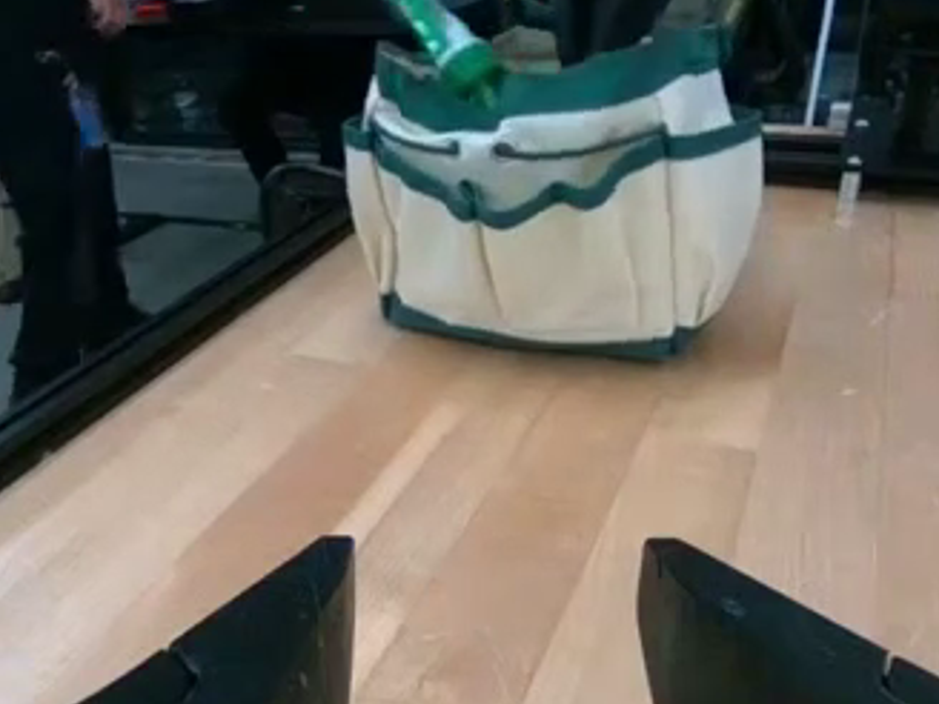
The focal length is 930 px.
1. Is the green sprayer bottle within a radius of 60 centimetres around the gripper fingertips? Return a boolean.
True
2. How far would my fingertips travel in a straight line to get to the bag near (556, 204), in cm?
29.6 centimetres
